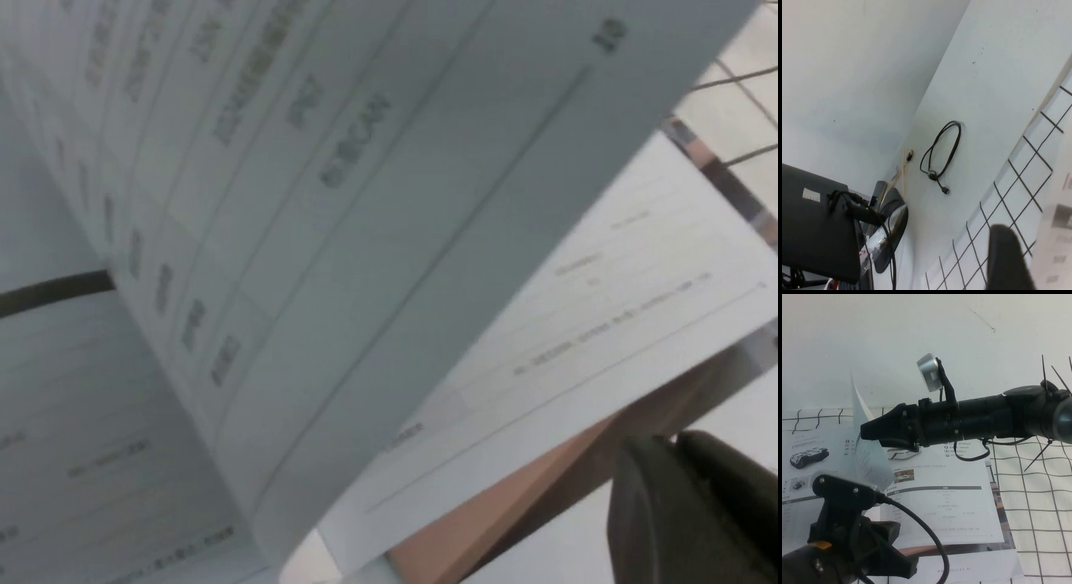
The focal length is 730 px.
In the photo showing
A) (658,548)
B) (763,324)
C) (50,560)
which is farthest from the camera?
(763,324)

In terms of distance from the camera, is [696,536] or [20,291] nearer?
[696,536]

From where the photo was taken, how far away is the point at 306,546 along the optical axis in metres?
0.23

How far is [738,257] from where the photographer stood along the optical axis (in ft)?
0.99

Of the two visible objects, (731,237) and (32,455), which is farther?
(731,237)

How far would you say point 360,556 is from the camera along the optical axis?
233 millimetres

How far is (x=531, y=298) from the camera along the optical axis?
282mm

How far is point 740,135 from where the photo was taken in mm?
343

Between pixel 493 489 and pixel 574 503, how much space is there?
2.8 cm

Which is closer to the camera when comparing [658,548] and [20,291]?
[658,548]

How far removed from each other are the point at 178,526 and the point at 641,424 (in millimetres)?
164

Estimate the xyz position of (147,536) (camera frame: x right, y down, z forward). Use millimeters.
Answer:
(-68, 68, 213)

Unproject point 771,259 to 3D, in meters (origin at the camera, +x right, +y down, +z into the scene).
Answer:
(0.158, -0.018, 0.304)

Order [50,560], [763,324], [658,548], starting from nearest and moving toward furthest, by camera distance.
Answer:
1. [658,548]
2. [50,560]
3. [763,324]

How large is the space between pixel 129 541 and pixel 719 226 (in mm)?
254

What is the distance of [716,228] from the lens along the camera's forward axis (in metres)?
0.31

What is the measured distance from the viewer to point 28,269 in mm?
248

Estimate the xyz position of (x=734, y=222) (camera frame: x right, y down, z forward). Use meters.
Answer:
(0.146, -0.033, 0.311)

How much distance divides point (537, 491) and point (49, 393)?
16.2 centimetres

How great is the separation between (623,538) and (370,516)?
0.14 metres

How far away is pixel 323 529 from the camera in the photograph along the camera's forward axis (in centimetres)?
23.5

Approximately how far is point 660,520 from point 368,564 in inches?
6.44

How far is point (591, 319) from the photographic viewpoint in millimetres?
280
